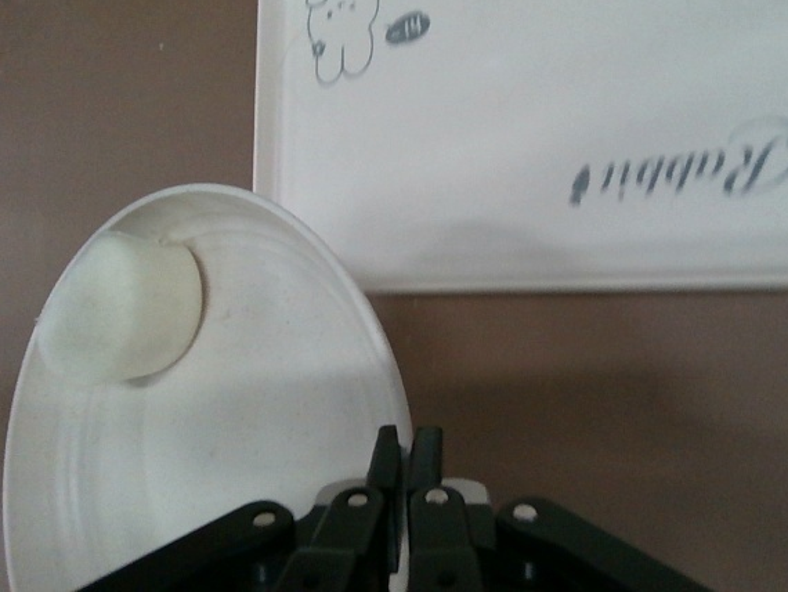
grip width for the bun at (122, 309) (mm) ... 59
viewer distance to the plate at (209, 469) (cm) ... 21.4
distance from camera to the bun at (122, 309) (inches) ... 8.2
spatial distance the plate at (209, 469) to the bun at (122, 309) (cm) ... 7.3
